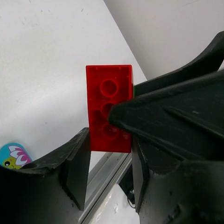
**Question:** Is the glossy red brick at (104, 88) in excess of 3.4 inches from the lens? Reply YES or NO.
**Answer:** YES.

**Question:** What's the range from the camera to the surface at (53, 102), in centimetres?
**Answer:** 37.3 centimetres.

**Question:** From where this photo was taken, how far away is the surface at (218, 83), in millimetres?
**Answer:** 96 millimetres.

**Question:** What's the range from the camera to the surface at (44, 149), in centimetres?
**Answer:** 33.6 centimetres.

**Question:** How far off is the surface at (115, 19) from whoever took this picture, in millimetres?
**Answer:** 651 millimetres.

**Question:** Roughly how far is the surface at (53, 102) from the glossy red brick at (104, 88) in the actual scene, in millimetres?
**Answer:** 268 millimetres.

